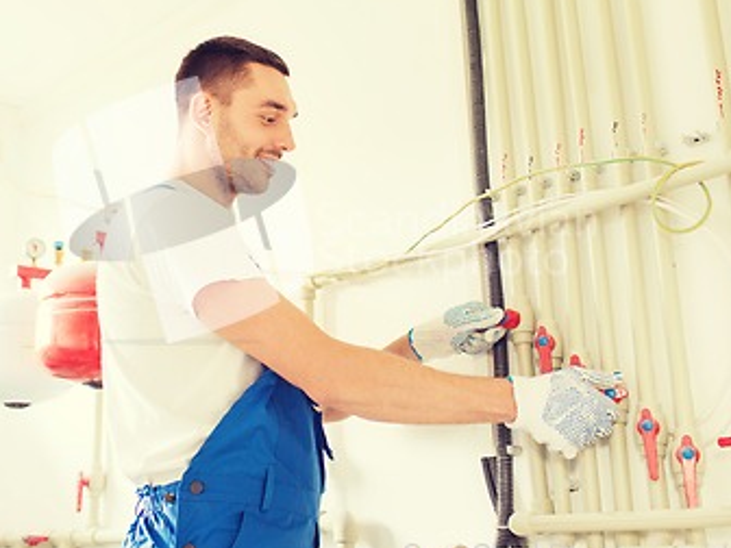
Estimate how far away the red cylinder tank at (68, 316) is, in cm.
241.0
